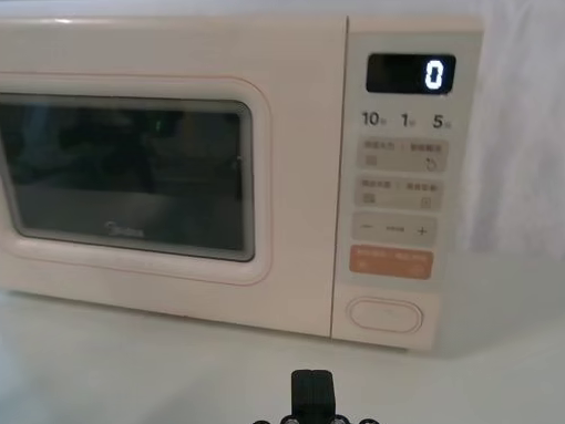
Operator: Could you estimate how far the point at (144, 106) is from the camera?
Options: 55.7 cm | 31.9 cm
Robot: 31.9 cm
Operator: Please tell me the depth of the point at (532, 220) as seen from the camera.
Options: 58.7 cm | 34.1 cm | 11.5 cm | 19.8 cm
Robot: 58.7 cm
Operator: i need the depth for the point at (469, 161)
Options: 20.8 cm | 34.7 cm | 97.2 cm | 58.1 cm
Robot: 58.1 cm
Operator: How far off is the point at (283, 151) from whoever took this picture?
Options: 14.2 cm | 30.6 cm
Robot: 30.6 cm
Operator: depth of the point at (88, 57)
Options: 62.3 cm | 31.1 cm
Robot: 31.1 cm
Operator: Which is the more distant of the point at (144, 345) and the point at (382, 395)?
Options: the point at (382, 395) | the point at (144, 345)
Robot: the point at (144, 345)
